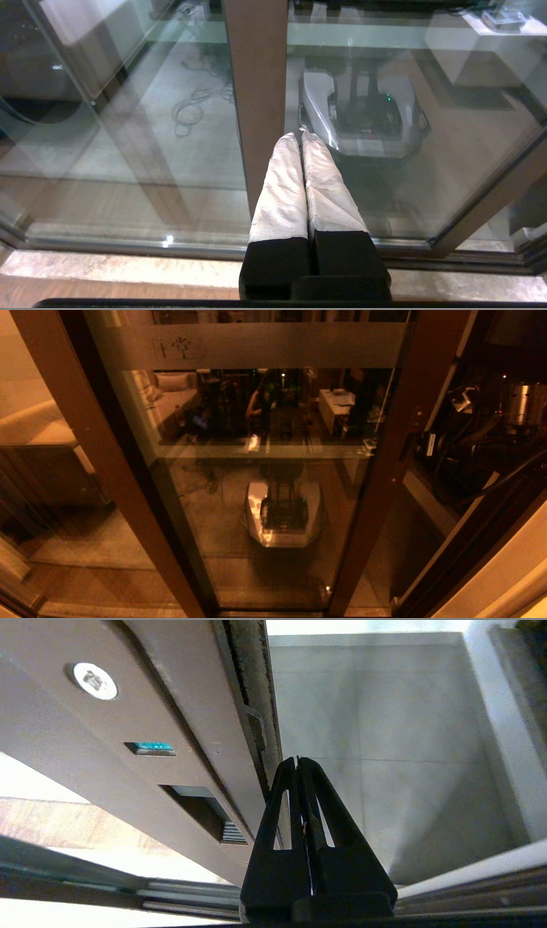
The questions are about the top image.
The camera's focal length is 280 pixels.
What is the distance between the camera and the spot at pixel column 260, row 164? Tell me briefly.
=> The spot at pixel column 260, row 164 lies at roughly 29.7 cm from the camera.
